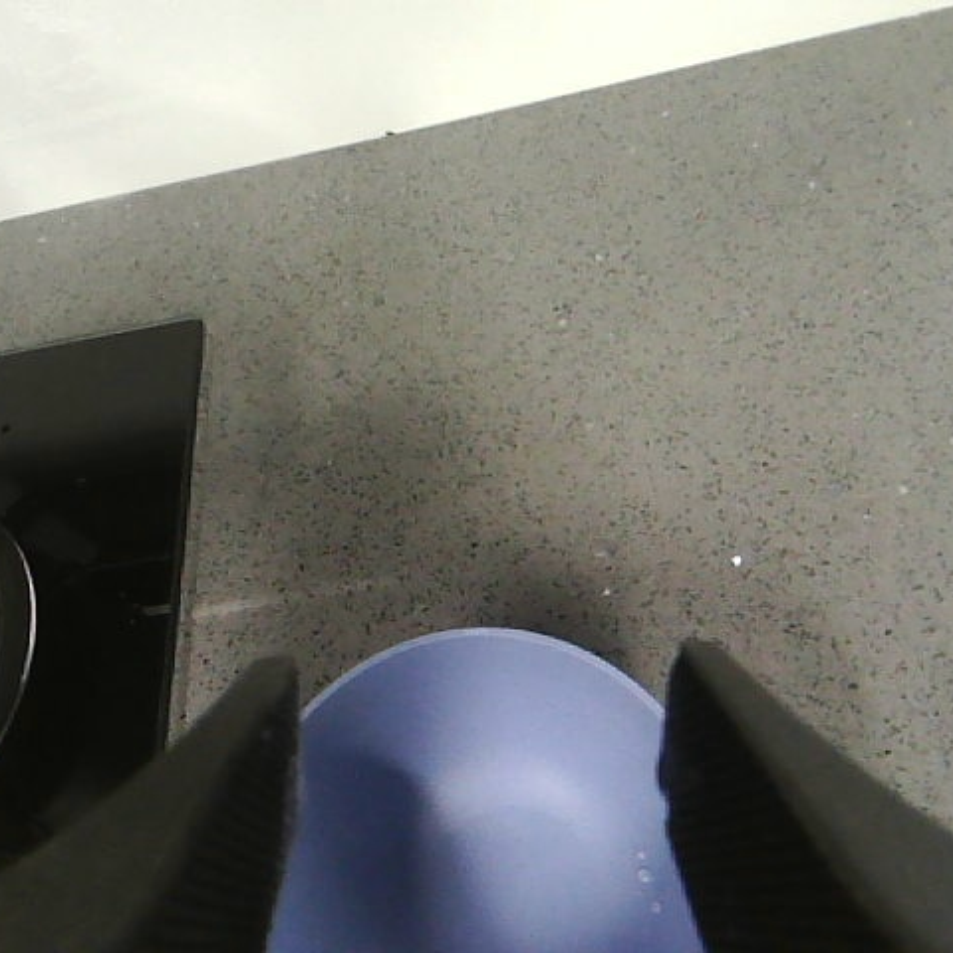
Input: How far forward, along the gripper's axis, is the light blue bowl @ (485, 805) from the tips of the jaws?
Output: 180 millimeters
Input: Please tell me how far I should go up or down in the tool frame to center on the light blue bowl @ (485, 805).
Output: 165 millimeters down
